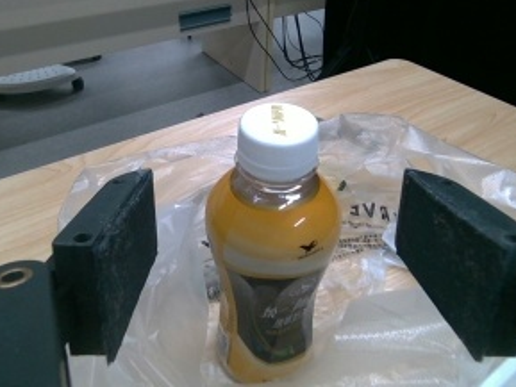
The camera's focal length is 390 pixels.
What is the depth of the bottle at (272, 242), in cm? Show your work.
True size ≈ 5.2 cm
Endpoints: (209, 242), (336, 242)
Size in the image = 336 − 209 = 127 px
Depth = focal length × true size ÷ size in the image = 390 × 5.2 ÷ 127 = 16.0 cm
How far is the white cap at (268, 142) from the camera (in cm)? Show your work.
True size ≈ 2.8 cm
Endpoints: (238, 142), (316, 142)
Size in the image = 316 − 238 = 78 px
Depth = focal length × true size ÷ size in the image = 390 × 2.8 ÷ 78 = 14.0 cm
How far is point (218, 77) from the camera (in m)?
1.87
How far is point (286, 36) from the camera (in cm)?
170.5
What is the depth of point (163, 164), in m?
0.27
